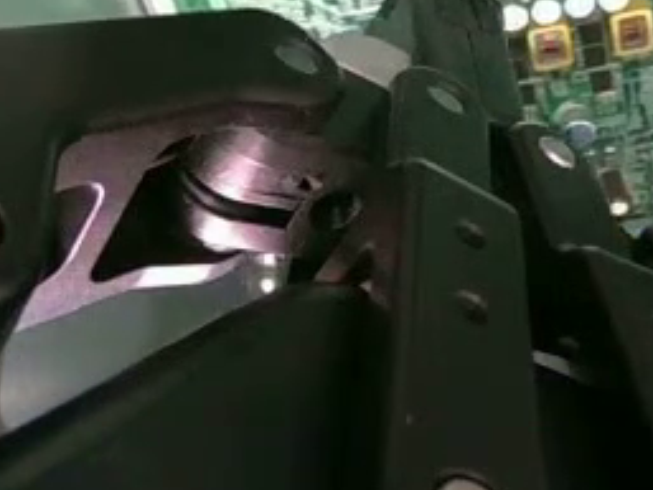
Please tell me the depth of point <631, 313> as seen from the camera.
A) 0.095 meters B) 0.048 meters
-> A
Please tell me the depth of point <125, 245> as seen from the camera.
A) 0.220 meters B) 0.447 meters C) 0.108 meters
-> C
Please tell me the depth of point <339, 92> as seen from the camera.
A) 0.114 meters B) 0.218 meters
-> A
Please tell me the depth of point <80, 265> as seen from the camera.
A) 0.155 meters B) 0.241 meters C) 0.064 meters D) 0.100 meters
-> D
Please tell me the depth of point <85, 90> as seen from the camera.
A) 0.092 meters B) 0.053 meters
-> A
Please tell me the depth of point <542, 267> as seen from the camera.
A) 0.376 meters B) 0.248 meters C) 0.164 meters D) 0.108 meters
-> D
